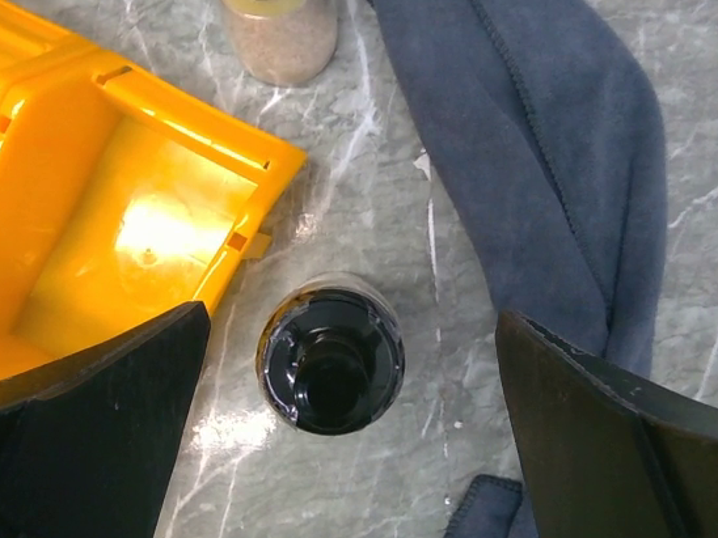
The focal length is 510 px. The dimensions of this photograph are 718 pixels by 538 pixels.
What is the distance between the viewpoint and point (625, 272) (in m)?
0.291

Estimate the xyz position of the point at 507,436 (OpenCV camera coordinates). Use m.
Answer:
(0.091, 0.102, 0.312)

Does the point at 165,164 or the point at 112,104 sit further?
the point at 165,164

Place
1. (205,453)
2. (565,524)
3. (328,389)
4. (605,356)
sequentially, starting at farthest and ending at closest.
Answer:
(205,453)
(605,356)
(328,389)
(565,524)

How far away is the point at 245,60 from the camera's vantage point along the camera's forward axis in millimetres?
283

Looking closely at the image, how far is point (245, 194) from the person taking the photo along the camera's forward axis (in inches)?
11.83

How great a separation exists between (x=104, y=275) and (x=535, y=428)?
0.267 m

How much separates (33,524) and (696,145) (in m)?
0.365

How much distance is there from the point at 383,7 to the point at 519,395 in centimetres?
23.9

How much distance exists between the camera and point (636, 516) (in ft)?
0.232

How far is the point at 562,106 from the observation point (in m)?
0.294

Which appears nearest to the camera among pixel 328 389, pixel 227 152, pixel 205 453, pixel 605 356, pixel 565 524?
pixel 565 524

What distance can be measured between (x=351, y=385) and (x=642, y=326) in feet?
0.630

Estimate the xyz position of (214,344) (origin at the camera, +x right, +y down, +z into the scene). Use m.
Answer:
(-0.085, 0.045, 0.306)

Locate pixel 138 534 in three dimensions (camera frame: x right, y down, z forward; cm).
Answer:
(-4.7, 5.6, 11.0)

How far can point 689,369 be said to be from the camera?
314mm

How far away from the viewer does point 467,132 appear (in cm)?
28.8

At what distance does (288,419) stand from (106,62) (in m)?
0.203

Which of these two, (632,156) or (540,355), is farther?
(632,156)

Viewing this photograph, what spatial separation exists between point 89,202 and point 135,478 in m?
0.234

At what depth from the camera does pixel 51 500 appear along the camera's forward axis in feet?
0.264

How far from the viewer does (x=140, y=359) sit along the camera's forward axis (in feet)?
0.358
